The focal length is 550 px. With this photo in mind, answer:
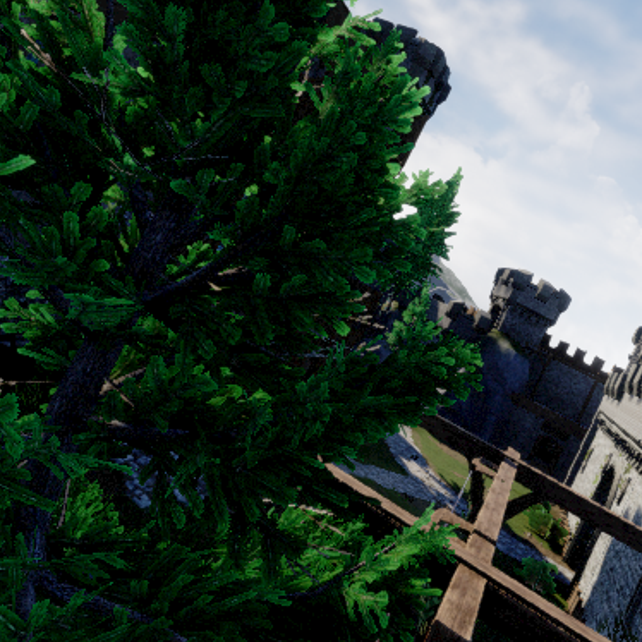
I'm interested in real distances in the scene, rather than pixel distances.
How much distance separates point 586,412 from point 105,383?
61606 mm

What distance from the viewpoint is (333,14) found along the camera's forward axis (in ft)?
106

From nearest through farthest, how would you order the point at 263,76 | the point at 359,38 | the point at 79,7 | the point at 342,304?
the point at 342,304
the point at 263,76
the point at 79,7
the point at 359,38

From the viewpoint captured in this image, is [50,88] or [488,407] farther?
[488,407]

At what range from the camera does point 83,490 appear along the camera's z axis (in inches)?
201

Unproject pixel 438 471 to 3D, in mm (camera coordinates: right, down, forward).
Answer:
(8247, 10097, 38205)

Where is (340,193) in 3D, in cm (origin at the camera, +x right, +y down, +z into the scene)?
(9, -52, 217)

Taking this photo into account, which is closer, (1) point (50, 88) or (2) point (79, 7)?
(1) point (50, 88)

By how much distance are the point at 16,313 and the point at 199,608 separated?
8.06ft

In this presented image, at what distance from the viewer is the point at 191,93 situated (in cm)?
209

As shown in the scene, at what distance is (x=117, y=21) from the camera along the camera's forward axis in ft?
64.7

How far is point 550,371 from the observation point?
58.0m

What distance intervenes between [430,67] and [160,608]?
46.0 metres

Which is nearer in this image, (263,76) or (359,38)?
(263,76)

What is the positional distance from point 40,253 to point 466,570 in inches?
165

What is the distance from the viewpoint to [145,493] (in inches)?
552

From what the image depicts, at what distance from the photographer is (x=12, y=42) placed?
8.16 feet

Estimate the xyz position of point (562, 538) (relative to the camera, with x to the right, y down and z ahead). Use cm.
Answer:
(1526, 1346, 3456)

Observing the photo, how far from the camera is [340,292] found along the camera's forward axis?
1.97m

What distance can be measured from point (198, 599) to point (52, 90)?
1.94 m

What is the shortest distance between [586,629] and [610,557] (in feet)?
74.4

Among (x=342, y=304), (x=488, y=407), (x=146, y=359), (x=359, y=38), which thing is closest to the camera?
(x=342, y=304)

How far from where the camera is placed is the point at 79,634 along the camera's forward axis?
136 cm
